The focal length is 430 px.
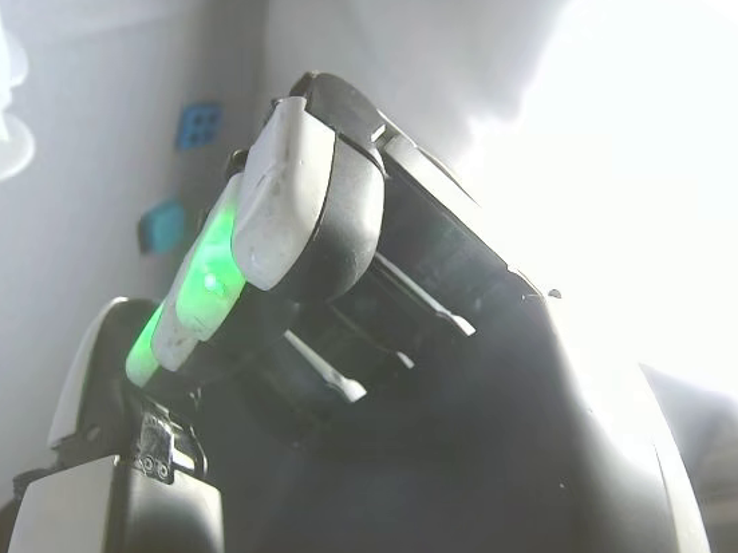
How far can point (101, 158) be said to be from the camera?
350 mm

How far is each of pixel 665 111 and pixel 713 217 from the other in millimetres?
105

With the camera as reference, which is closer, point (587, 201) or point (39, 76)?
point (39, 76)

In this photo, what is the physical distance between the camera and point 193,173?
44.3 cm

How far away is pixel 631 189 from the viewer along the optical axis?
37.6cm

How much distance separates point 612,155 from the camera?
36.7 centimetres

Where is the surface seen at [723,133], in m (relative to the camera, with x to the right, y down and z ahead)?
(0.268, -0.109, 0.322)

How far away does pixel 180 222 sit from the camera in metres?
0.471

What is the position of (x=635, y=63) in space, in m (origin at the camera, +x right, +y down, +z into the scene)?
(0.199, -0.159, 0.324)

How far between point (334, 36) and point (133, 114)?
18.0 centimetres

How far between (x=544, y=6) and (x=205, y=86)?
0.283 metres

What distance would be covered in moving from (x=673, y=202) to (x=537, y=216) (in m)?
0.111

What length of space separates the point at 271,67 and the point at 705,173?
0.394 meters

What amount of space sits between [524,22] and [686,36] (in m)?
0.112

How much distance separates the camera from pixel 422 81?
1.249ft

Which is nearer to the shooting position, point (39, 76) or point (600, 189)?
point (39, 76)

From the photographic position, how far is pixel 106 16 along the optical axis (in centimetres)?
29.0

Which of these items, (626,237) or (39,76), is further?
(626,237)

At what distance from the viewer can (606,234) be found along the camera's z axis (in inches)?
16.02

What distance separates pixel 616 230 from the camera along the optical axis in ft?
1.314

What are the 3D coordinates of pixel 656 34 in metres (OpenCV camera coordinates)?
(0.205, -0.173, 0.308)
